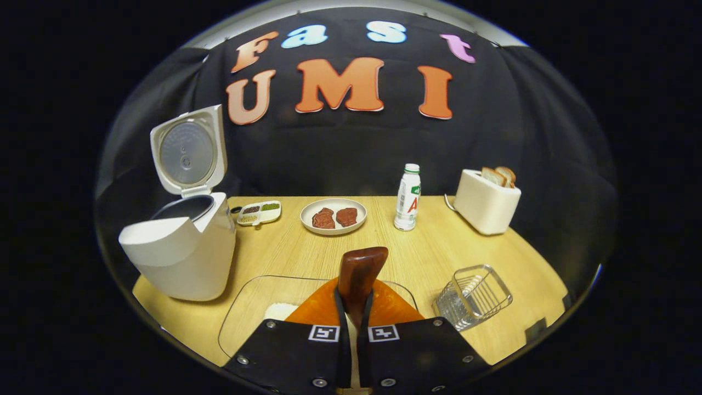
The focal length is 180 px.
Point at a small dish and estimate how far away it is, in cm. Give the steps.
Location: (335, 203)
Edges: (300, 216), (366, 216)
Apparent size = 366 − 300 = 66 px
Actual size ≈ 20.6 cm
Distance from the camera = focal length × actual size ÷ apparent size = 180 × 20.6 ÷ 66 = 56.2 cm
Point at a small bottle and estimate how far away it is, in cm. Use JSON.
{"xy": [410, 184], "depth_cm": 40.9}
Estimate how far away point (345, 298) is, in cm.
10.1
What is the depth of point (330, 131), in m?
0.669
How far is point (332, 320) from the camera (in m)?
0.076
